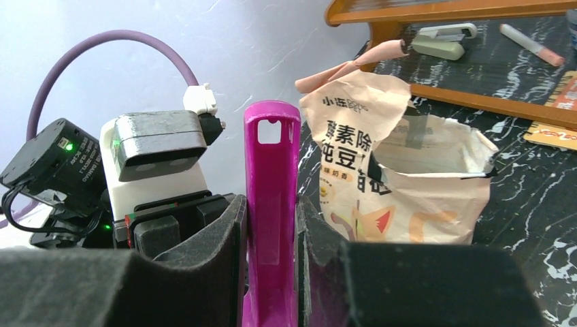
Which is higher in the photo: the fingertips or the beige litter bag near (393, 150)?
The beige litter bag near (393, 150)

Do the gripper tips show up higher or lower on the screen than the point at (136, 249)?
Higher

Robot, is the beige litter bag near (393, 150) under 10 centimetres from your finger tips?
No

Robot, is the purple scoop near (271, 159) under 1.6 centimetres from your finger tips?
No

